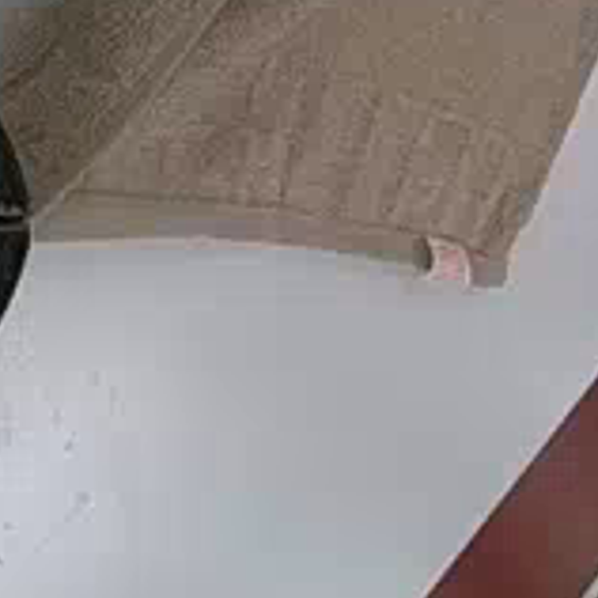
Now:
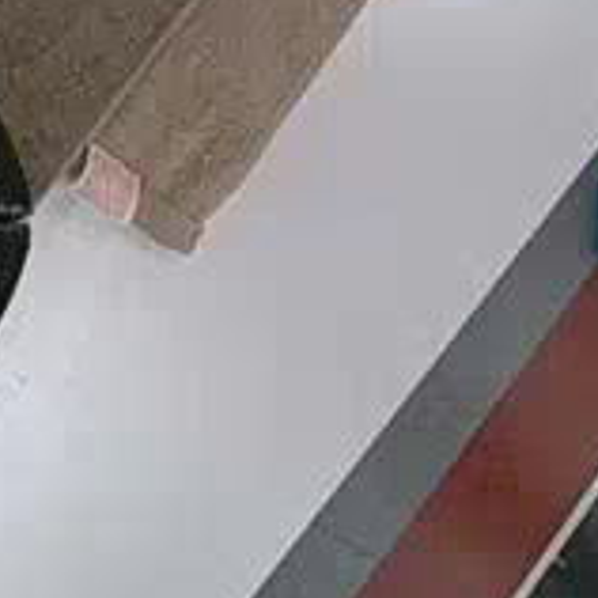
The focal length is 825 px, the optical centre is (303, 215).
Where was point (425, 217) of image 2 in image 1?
[425, 467]
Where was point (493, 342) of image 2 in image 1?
hidden
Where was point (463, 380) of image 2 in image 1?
hidden
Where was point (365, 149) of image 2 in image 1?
[368, 415]
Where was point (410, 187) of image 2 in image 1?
[411, 442]
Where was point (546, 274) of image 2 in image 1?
hidden
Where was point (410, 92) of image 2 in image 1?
[415, 358]
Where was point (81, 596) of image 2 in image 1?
out of view
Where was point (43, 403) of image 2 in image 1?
out of view
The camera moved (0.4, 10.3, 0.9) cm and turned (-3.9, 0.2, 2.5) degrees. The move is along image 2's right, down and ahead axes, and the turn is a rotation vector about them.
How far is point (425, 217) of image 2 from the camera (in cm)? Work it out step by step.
In image 1: (425, 467)
Lens distortion: small
Without the rotation = (425, 467) rotated by (3.9, -0.2, -2.5) degrees = (429, 401)
Parallax in y = 401 − 217 = 184 px
Pixels from centre = 401 − 215 = 186 px
Depth = (focal length × move down − pixels from centre × move ahead) ÷ parallax = (825 × 10.3 − 186 × 0.9) ÷ 184 = (8497.5 − 167.4) ÷ 184 = 8330.1 ÷ 184 = 45.3 cm
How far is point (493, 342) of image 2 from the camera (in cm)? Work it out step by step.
In image 1: hidden, so can't triangulate
Depth by eye ≈ 209.7 cm
